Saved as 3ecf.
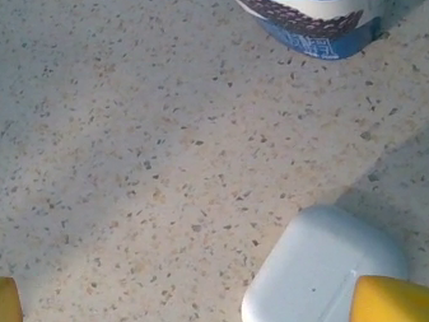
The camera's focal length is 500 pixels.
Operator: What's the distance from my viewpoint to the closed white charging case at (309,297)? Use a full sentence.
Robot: The distance between the lens and the closed white charging case at (309,297) is 181 millimetres.
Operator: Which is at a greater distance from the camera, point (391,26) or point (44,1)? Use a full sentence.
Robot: Comparing how far point (391,26) and point (44,1) are from the camera, the farther is point (44,1).
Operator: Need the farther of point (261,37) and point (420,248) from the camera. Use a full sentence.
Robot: Of the pair point (261,37) and point (420,248), the one farther out is point (261,37).
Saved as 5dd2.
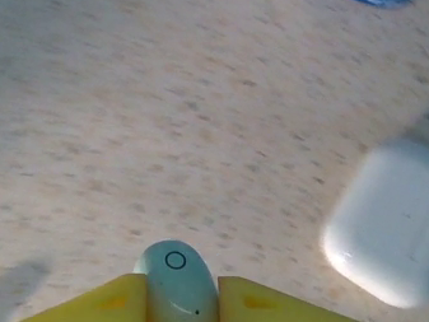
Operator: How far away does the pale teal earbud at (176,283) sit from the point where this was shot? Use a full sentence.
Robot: The distance from the camera to the pale teal earbud at (176,283) comes out to 93 millimetres.
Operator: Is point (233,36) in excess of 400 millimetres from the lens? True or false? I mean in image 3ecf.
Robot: false
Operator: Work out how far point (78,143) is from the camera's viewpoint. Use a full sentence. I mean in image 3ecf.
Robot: The z-distance from the camera to point (78,143) is 261 millimetres.
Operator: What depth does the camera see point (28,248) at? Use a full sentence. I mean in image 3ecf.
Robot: Relative to the camera, point (28,248) sits at a depth of 257 millimetres.
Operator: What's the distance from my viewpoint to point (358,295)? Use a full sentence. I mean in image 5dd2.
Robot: From the lens, point (358,295) is about 205 millimetres away.
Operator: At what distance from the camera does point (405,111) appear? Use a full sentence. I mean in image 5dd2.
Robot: By my estimate, point (405,111) is 218 millimetres from the camera.
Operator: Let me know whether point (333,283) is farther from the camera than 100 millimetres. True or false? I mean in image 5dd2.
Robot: true
